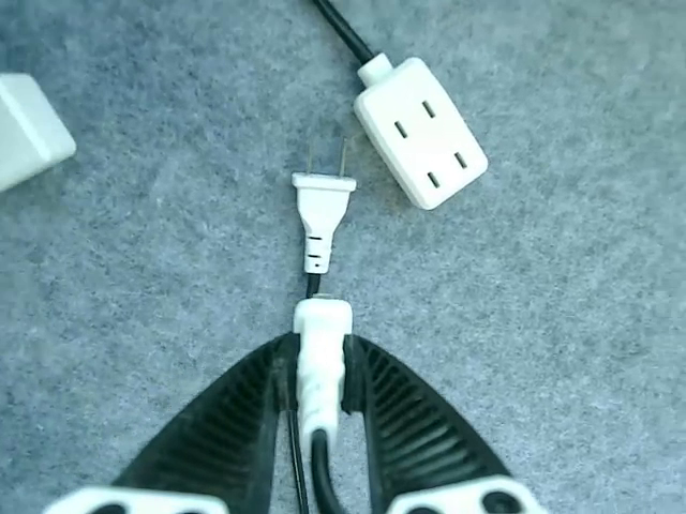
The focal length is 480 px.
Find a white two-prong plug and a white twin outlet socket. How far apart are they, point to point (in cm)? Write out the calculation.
White two-prong plug: pixel (324, 205), depth ≈ 18.5 cm
White twin outlet socket: pixel (420, 131), depth ≈ 17.3 cm
Difference in the image plane ≈ 4.3 cm
Depth difference = 18.5 − 17.3 = 1.2 cm
Total distance = √(difference in the image plane² + depth difference²) = √(4.3² + 1.2²) = 4.5 cm
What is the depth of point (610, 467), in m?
0.247
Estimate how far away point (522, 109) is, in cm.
19.8
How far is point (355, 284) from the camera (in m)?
0.205
